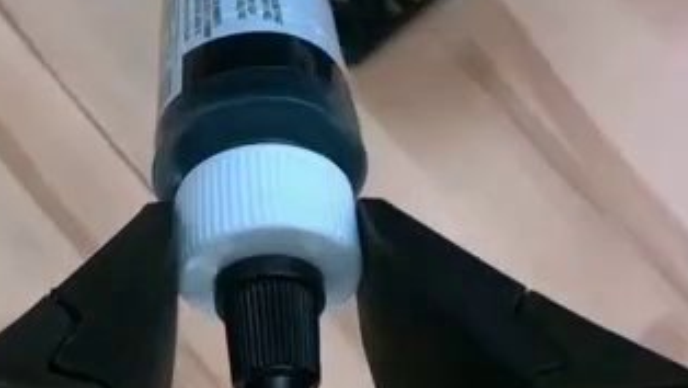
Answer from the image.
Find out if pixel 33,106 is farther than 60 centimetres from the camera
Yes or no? no
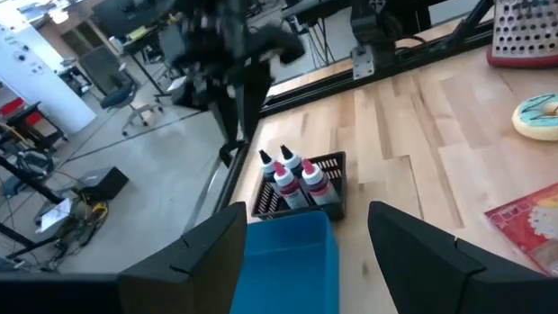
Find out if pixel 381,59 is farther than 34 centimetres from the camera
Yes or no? yes
